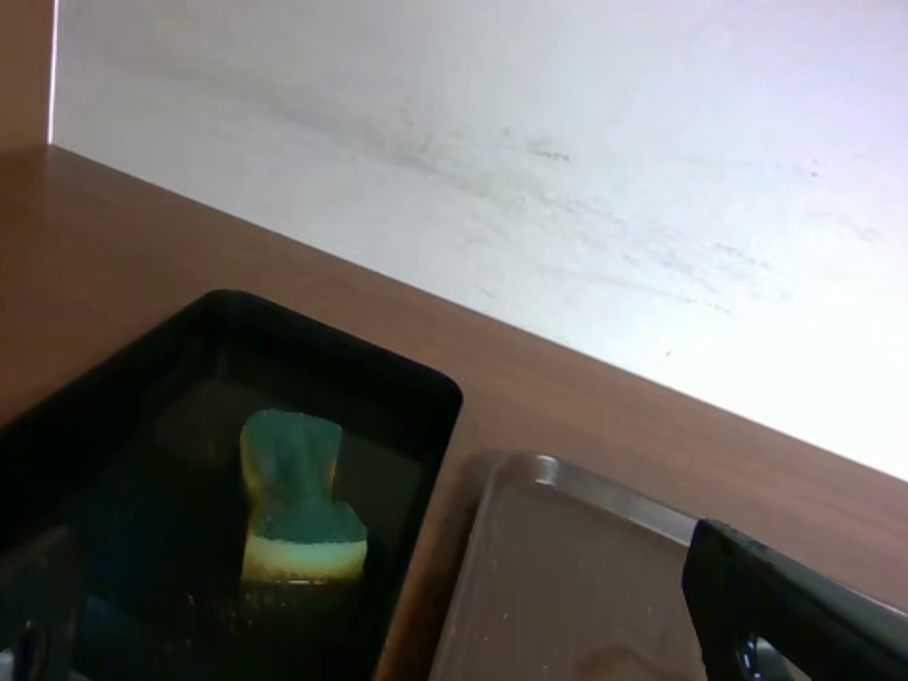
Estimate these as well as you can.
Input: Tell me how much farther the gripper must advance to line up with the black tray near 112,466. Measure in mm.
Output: 184 millimetres
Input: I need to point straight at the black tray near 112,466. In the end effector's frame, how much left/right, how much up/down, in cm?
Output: left 14.3 centimetres / down 12.5 centimetres
